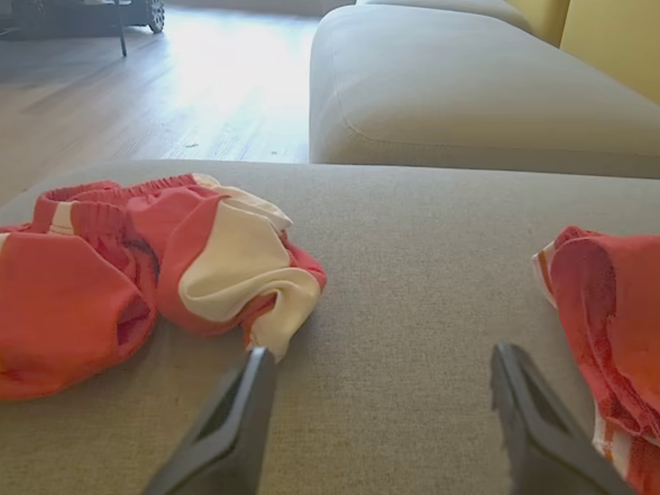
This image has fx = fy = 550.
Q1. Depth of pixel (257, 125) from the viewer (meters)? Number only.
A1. 1.848

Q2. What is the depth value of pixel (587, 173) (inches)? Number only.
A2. 28.7

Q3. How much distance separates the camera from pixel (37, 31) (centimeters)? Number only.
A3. 273.9

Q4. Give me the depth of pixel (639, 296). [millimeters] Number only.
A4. 243

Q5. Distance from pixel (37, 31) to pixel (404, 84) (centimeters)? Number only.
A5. 249.4

